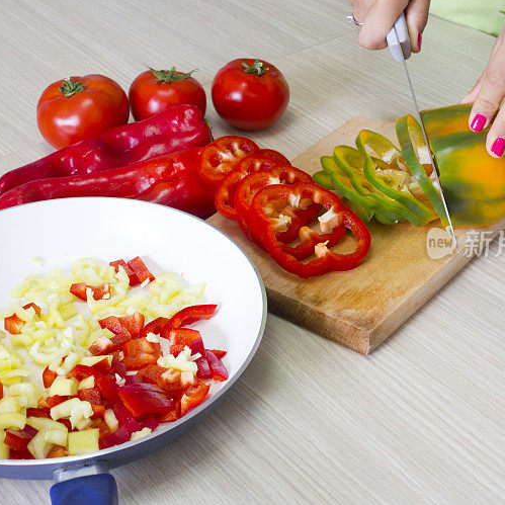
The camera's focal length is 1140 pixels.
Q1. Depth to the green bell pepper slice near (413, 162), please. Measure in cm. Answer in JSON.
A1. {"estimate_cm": 78}

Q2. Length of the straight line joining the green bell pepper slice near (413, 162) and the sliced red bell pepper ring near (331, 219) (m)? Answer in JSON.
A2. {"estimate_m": 0.07}

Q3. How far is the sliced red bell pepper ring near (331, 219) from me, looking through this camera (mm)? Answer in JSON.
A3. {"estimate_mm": 793}

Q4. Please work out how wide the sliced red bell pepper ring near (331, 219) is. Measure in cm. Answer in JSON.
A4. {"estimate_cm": 9}

